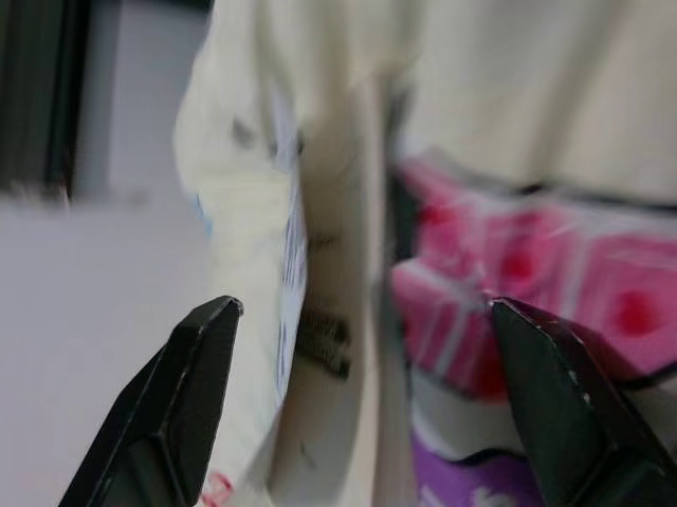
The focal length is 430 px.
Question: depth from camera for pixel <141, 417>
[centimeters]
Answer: I'd say 6.9 centimeters.

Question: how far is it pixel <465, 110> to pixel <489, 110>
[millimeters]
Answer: It's about 6 millimeters.

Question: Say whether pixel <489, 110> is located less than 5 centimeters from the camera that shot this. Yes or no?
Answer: no

